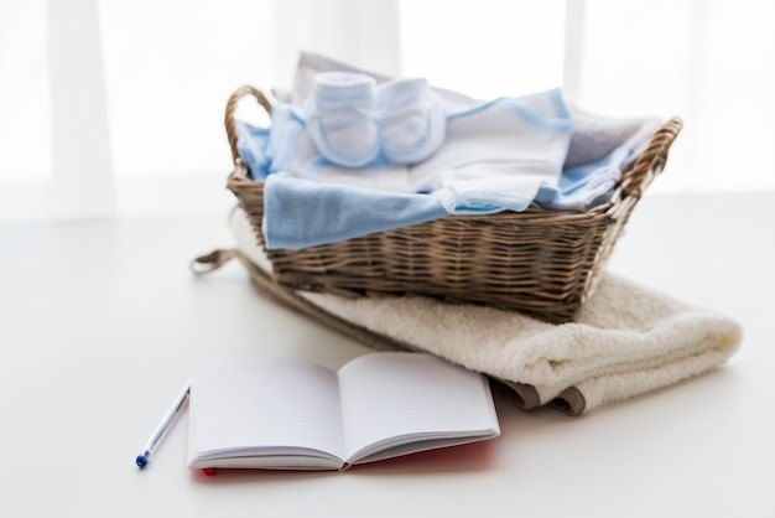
Please tell me how long the folded white towel is. (in meters) -> Roughly 0.43 meters.
Figure out the length of the open notebook. (in meters) -> Roughly 0.26 meters.
Find the distance between the open notebook and the camera. (in meters) -> Roughly 1.30 meters.
How far apart are the open notebook near x=332, y=412 and the ballpoint pen near x=164, y=426 in real space, point to point? (in meters) -> Roughly 0.14 meters.
Give me the width of the ballpoint pen, please. (in meters) -> Roughly 0.01 meters.
